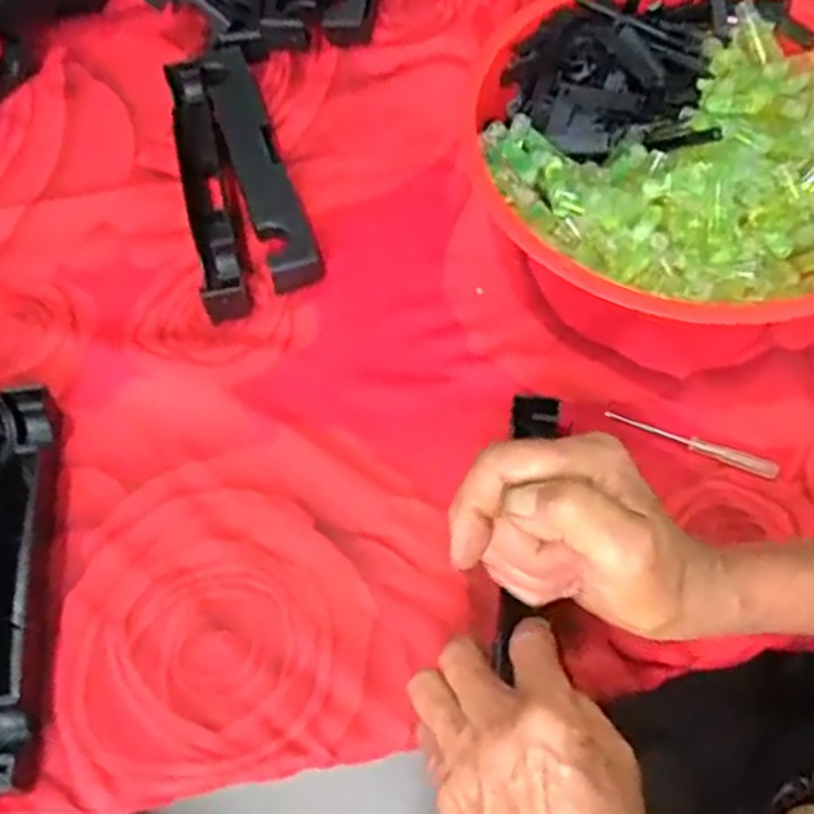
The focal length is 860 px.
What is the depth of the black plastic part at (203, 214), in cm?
53.0
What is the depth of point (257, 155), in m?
0.524
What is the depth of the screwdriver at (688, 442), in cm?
44.7
